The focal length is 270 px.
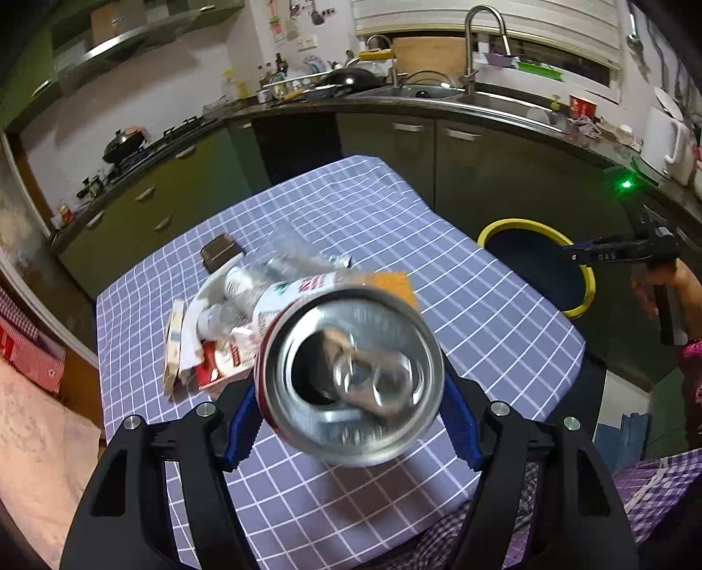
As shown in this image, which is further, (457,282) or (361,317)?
(457,282)

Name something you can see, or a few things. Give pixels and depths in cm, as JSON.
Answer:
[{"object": "red can", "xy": [351, 379], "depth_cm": 8.3}, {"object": "red-and-white carton", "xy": [220, 364], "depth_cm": 24.1}, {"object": "tablecloth", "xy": [461, 316], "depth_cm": 27.8}]

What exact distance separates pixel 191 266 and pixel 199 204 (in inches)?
49.77

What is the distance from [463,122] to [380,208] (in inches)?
18.78

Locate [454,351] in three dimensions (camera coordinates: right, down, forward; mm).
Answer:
(107, 63, 252)

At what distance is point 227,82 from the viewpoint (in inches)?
58.90

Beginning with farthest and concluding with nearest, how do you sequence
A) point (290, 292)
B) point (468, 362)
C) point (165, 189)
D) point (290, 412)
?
point (165, 189), point (468, 362), point (290, 292), point (290, 412)

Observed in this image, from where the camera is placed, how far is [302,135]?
1.05 m

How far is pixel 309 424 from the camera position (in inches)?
3.08

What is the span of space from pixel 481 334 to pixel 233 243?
1.201ft

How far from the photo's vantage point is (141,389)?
0.873 ft

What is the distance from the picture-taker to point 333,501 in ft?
0.58

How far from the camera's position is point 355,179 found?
0.51 meters

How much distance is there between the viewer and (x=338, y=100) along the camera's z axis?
0.85 meters

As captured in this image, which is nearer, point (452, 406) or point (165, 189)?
point (452, 406)

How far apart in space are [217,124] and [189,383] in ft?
5.18

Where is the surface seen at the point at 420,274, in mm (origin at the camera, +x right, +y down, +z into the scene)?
(90, -19, 327)

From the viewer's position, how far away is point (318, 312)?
0.09 m
